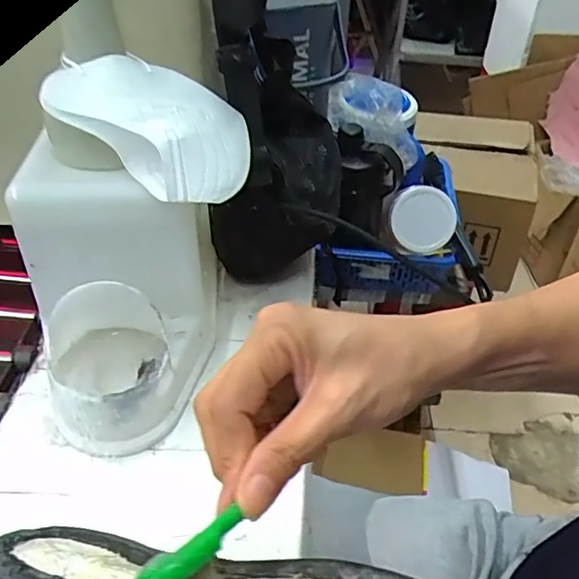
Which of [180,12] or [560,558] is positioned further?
[180,12]

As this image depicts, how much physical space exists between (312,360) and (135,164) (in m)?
0.227

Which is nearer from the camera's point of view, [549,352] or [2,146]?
[549,352]

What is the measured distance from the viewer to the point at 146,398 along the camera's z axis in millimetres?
401

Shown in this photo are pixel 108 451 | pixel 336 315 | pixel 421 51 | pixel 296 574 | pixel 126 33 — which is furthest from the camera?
pixel 421 51

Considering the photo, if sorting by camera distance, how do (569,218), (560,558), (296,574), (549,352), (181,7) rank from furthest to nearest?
(569,218) > (181,7) > (560,558) > (549,352) > (296,574)

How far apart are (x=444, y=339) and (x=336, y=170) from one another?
1.154 ft

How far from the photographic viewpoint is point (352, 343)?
24.6 cm

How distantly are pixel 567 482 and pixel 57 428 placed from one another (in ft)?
3.965

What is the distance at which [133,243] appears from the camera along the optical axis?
43.0cm

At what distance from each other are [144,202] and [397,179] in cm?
47.9

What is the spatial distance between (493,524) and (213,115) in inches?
15.30

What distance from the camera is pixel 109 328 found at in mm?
458

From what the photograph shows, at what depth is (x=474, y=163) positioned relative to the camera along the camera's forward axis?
1232 mm

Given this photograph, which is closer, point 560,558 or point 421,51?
point 560,558

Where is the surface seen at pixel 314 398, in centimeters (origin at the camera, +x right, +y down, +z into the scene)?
(1.0, 4.6, 24.1)

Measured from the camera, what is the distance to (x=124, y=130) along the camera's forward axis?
0.378 metres

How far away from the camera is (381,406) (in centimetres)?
24.2

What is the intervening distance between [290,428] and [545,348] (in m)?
0.147

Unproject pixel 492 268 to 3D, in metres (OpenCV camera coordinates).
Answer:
(0.429, -0.044, 1.220)

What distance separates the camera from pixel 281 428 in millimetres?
236

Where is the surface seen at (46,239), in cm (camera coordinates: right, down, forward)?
(-17.4, -3.6, 41.4)

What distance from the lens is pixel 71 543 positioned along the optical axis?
0.265 metres
